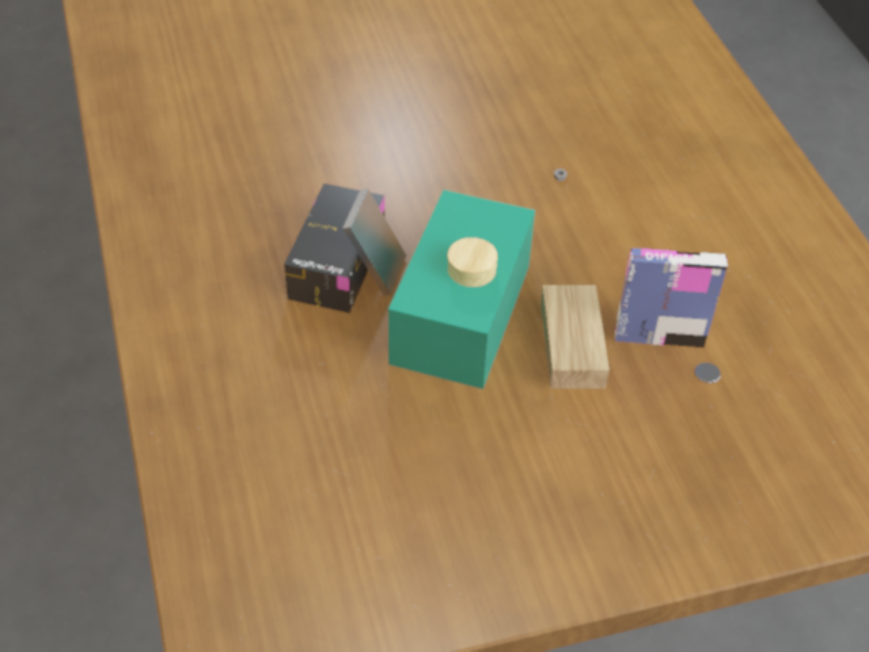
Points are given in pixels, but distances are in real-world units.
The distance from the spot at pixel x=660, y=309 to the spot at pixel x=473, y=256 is 14.6 cm.
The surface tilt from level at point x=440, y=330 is 90 deg.
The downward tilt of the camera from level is 49 deg.
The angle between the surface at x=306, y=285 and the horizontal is 90 deg.
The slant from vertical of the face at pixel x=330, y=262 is 90 deg.
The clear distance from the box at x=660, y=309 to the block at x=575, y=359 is 1.3 cm.
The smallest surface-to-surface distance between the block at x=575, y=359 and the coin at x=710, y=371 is 6.8 cm.
